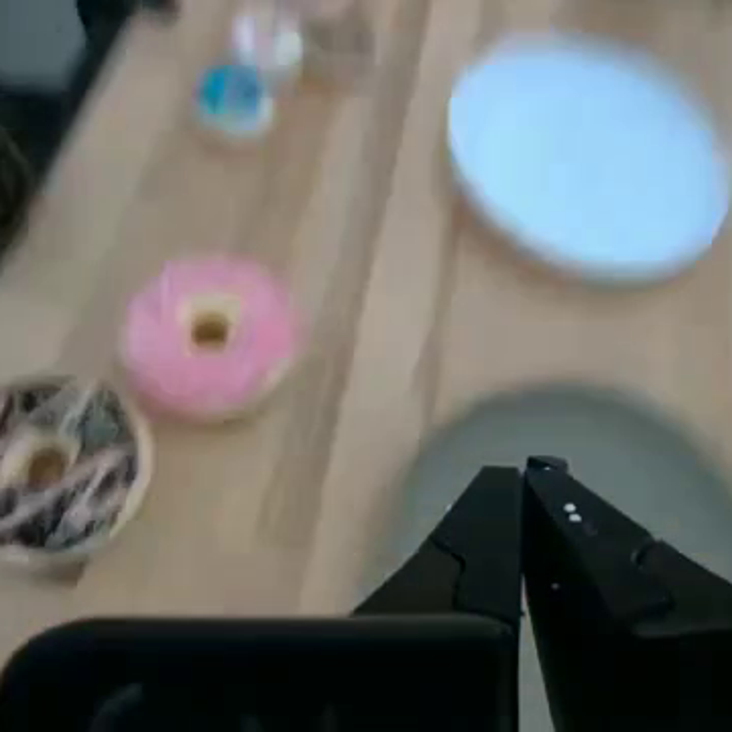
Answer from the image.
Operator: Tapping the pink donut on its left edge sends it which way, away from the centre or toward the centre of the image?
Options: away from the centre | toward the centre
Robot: toward the centre
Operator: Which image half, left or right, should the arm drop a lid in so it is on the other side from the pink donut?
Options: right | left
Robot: right
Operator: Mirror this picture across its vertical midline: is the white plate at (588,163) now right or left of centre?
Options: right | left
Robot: left
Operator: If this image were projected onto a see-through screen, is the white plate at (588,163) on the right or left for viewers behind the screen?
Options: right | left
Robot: left
